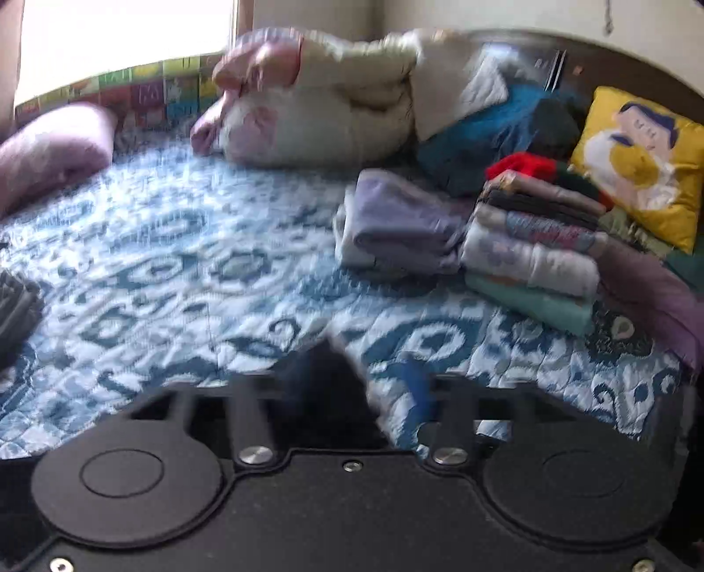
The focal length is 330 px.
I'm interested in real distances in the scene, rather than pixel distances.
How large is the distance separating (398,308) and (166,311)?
309 mm

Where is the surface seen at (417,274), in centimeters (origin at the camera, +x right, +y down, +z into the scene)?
(9.6, -1.5, 48.9)

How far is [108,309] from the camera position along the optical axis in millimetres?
369

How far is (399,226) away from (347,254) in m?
0.085

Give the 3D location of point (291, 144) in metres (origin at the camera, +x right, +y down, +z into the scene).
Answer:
(-0.161, -0.363, 0.794)

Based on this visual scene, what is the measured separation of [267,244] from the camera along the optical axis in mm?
529

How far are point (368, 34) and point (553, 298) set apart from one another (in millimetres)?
1873

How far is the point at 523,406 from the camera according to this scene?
0.077m

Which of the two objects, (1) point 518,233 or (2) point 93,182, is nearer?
(1) point 518,233

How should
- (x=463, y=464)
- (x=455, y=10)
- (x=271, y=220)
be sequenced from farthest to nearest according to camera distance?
(x=455, y=10)
(x=271, y=220)
(x=463, y=464)

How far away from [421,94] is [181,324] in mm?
823

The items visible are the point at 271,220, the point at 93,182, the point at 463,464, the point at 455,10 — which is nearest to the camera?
the point at 463,464

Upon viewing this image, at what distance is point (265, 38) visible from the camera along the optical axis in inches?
24.36

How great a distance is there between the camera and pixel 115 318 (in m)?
0.359

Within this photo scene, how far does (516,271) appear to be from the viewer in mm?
406

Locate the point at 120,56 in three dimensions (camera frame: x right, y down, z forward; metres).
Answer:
(-1.133, -1.104, 0.987)

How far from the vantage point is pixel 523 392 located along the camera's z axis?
0.280ft

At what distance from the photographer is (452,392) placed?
0.089m

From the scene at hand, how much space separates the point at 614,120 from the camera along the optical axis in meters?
0.537

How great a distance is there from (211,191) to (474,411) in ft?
2.580

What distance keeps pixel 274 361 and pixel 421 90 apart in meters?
0.814

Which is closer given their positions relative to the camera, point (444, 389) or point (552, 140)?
point (444, 389)

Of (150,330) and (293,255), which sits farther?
(293,255)
